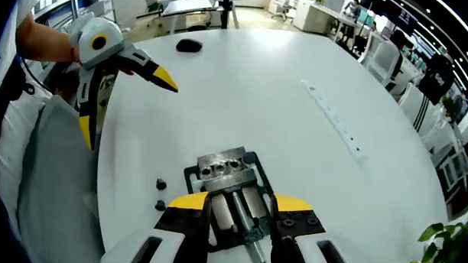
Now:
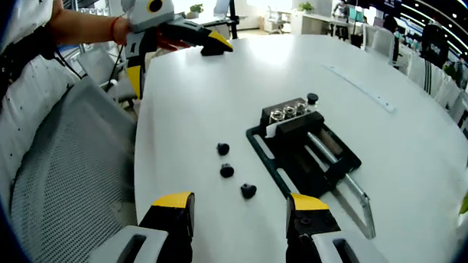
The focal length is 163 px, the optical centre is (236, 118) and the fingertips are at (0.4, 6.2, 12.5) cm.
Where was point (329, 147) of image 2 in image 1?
[252, 209]
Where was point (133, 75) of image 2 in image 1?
[83, 125]
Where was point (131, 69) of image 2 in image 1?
[81, 119]
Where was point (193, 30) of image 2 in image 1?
[139, 65]
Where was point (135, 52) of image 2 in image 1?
[85, 97]
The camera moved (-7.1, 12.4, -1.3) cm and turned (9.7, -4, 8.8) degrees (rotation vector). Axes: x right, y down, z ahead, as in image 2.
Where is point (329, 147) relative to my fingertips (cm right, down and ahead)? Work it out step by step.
Same point in image 1: (252, 209)
Lens distortion: too large to triangulate
Depth ≈ 20.3 cm
Right of the camera ≈ 13.2 cm
Down from the camera ≈ 4.1 cm
From the fingertips = (right, down, depth) − fingertips = (13.2, 4.1, 20.3) − (0.4, 6.2, 12.5) = (12.8, -2.1, 7.8) cm
Would the fingertips close on that exact spot? no
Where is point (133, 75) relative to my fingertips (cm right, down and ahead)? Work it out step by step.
Same point in image 1: (83, 125)
Lens distortion: too large to triangulate
Depth ≈ 17.5 cm
Right of the camera ≈ -13.4 cm
Down from the camera ≈ -5.6 cm
From the fingertips = (right, down, depth) − fingertips = (-13.4, -5.6, 17.5) − (0.4, 6.2, 12.5) = (-13.8, -11.8, 5.0) cm
Would the fingertips close on that exact spot? no
